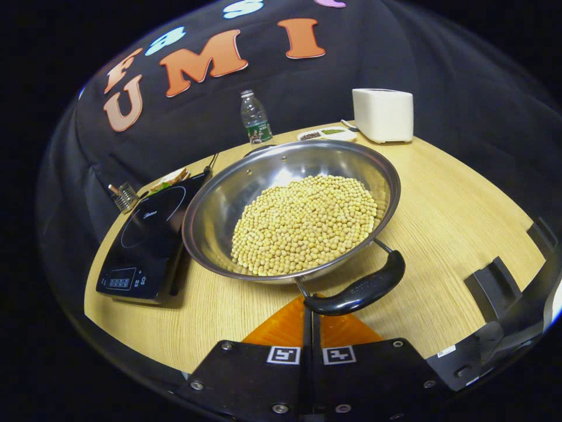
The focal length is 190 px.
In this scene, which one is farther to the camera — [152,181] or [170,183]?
[152,181]

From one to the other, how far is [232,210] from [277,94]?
2.006 ft

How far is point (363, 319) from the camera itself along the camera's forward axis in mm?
124

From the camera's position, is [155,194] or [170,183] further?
[170,183]

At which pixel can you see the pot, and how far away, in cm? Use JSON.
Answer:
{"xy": [291, 217], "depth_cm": 23.4}

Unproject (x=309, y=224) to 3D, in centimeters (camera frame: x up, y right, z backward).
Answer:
(-1.8, 3.3, -21.4)

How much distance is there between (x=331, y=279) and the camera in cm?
16.7

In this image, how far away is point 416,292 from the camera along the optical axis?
0.122 metres

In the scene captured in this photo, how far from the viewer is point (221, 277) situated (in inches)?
8.21

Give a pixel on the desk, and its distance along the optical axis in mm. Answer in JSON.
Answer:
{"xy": [461, 217], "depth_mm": 158}

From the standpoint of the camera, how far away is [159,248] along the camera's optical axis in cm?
21.1

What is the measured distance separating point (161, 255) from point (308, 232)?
0.620 ft

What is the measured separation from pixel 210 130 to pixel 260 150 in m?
0.537

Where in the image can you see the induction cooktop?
(147, 240)

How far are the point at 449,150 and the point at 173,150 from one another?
3.838ft

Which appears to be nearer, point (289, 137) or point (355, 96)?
point (355, 96)

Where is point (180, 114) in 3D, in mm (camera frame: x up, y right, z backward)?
(442, -431, -593)

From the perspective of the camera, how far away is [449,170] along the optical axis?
0.231 m

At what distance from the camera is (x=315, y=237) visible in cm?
19.7

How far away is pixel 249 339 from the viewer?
0.080 m
